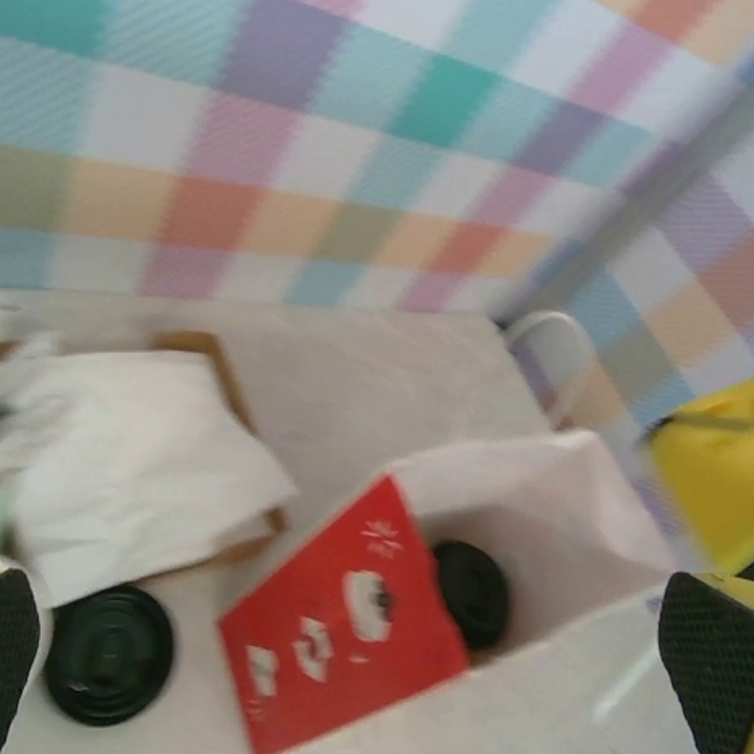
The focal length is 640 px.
my fingertips and the loose black lid at (112,654): how far apart? -> 43.1 centimeters
How far left/right must the TCP travel to sit in line with the takeout coffee at (470,593)? -> right: 10.0 centimeters
Identify whether the open paper bag at (563,502) is left or right of the gripper in the image. -> right
